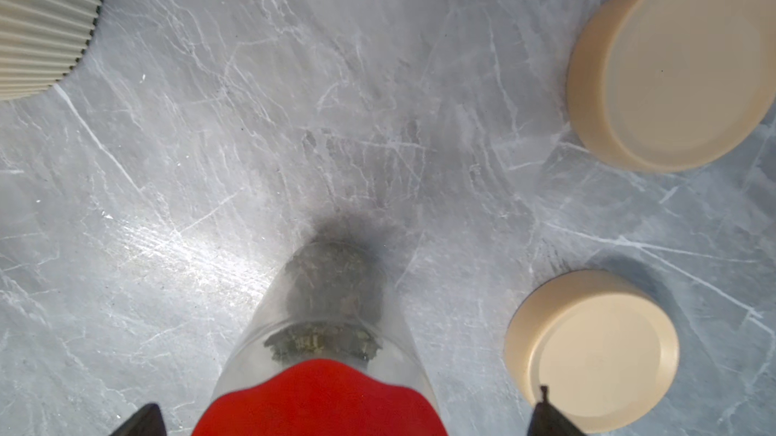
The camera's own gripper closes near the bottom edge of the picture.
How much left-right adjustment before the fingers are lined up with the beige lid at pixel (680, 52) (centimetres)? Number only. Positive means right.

+14.1

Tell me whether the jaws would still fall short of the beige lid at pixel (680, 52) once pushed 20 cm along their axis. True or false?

false

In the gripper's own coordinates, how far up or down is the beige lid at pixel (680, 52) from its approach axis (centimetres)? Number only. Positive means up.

+7.6

